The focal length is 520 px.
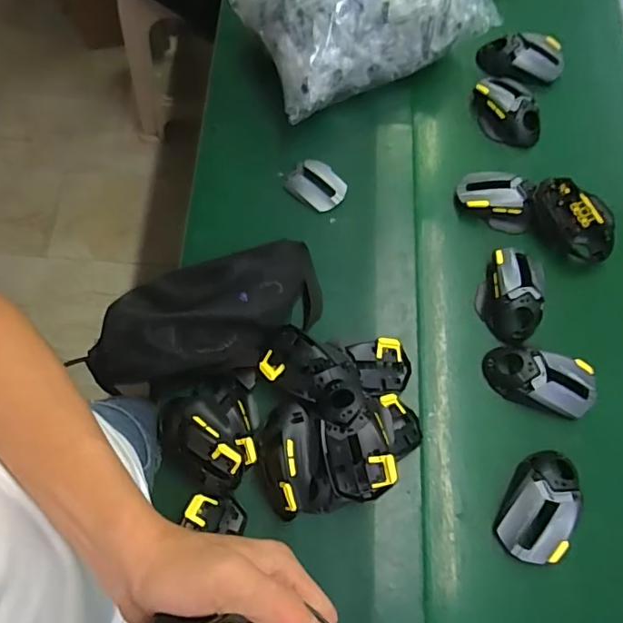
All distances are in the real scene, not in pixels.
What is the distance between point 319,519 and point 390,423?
0.128 metres

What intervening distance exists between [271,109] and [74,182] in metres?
1.045

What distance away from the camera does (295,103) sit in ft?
2.308

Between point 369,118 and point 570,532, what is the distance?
1.873 feet

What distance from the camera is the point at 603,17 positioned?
0.826 metres

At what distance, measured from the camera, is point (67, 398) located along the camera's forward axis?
12.48 inches

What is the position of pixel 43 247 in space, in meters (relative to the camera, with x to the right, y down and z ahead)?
(-0.763, -0.182, 1.459)

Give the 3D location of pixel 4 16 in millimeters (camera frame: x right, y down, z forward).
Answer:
(-1016, -976, 1718)

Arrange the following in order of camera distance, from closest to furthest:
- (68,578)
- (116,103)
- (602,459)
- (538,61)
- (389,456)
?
(68,578) < (389,456) < (602,459) < (538,61) < (116,103)

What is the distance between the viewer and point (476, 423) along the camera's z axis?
0.595m

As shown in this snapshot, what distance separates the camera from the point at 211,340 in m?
0.582

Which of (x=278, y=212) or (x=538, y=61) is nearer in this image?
(x=278, y=212)

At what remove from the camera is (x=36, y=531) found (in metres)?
0.309

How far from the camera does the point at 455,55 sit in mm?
793

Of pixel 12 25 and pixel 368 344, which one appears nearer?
pixel 368 344

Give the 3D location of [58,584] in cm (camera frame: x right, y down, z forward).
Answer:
(-15.6, 16.9, 31.1)

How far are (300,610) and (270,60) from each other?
0.704 metres

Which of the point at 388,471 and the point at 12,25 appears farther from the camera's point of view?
the point at 12,25

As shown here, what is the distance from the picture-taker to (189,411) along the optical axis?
54.1 cm

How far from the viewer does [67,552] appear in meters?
0.323

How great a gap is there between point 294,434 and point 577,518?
0.290 meters

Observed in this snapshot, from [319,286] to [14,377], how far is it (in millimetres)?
387

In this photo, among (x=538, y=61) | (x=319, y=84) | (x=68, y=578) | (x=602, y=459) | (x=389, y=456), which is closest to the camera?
(x=68, y=578)
